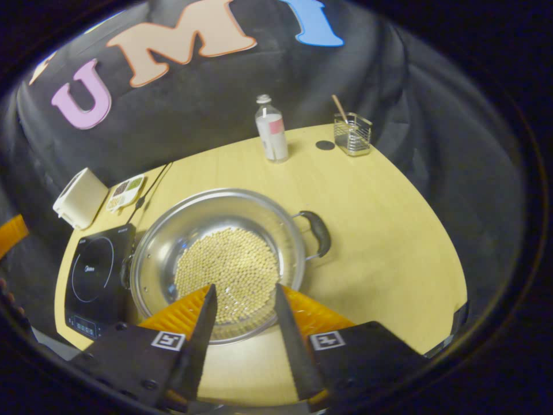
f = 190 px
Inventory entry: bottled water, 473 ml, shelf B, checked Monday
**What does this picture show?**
It shows a fisheye view from a gripper over a tabletop with a metal pan of small round pieces, a cooktop, a bottle and a wire basket.

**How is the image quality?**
Slightly soft, with fisheye distortion and dark corners

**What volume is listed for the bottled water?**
473 ml

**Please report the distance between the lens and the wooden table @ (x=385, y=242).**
roughly 28.3 cm

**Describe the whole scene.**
A wide metal pan with many small, pale round pieces in it sits on a light yellow wooden table, with a black portable cooktop to its left. A bottle, a small wire basket and a few other items stand farther back, in front of a dark fabric backdrop with large colourful letters. Two dark gripper fingers with orange parts reach in from the bottom.

